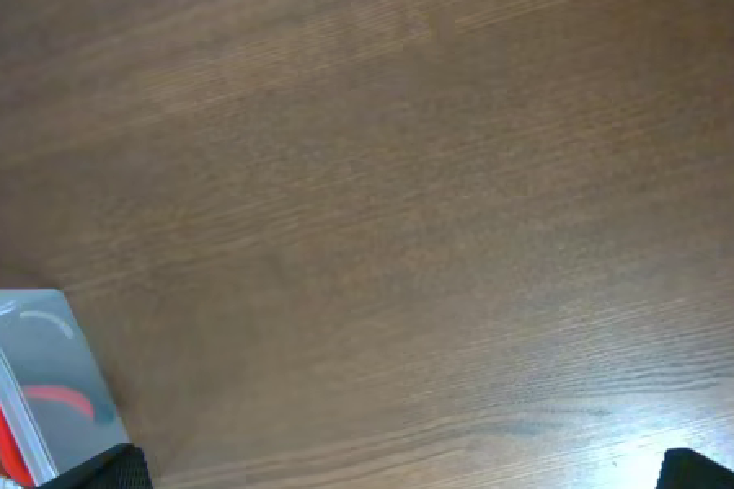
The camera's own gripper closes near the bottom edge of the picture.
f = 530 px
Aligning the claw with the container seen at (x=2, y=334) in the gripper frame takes 21.4 cm to the left and 7.4 cm down.
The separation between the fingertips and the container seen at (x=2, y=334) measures 28.4 cm.
